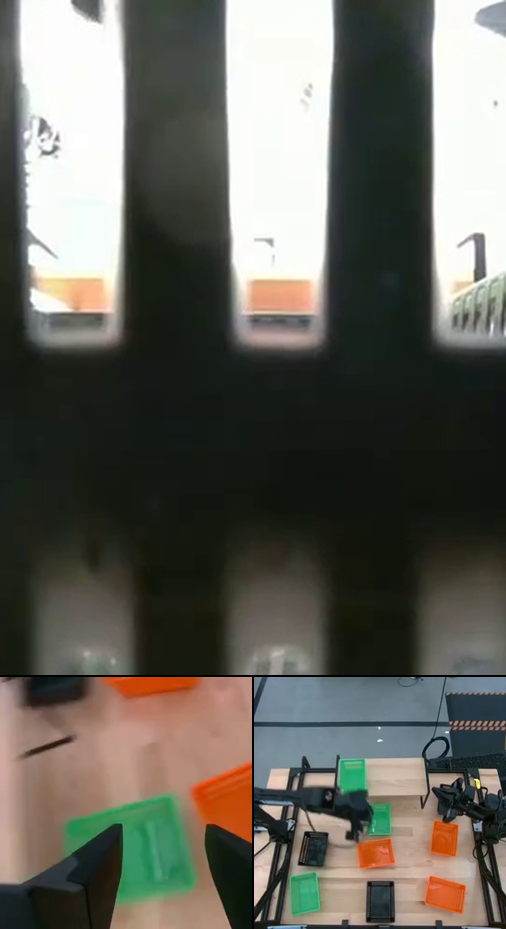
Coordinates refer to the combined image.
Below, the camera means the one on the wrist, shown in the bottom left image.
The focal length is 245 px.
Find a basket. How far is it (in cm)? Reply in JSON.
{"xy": [150, 845], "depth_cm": 32.7}
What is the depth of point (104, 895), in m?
0.077
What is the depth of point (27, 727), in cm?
43.2
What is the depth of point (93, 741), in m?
0.393
